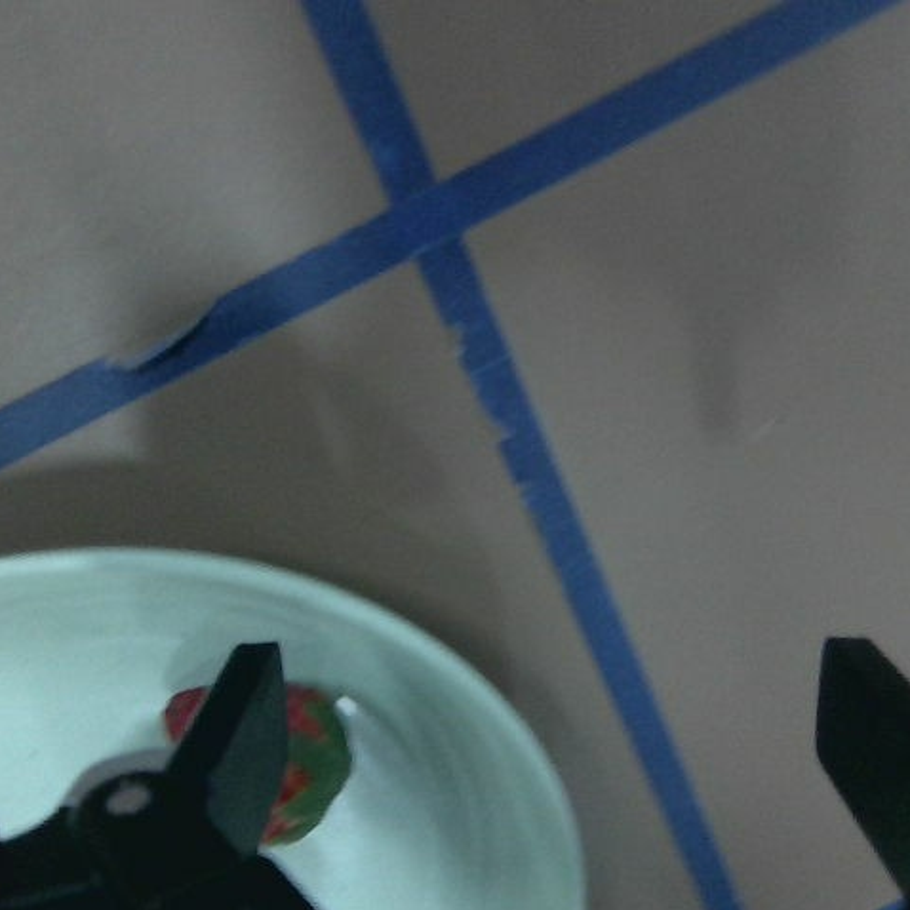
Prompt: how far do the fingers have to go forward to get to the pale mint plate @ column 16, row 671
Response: I'd say 0.6 cm.

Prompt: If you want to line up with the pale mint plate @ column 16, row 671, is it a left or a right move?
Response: Pretty sure it's left.

